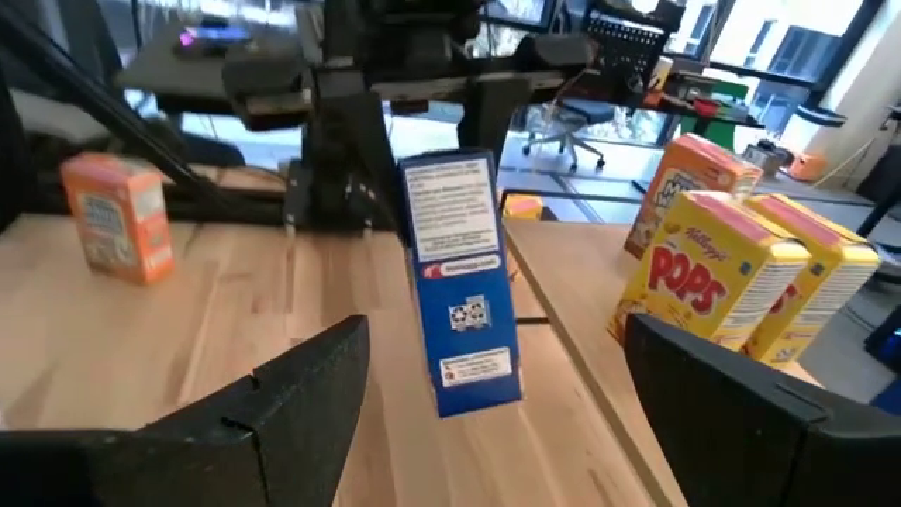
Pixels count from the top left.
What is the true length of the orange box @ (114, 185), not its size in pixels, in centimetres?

about 13.2 centimetres

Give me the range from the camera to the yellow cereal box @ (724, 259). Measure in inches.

about 10.6 inches

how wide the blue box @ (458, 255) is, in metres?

about 0.041 metres

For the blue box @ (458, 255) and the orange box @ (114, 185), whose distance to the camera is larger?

the orange box

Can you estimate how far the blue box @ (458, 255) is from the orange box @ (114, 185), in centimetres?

about 40.8 centimetres

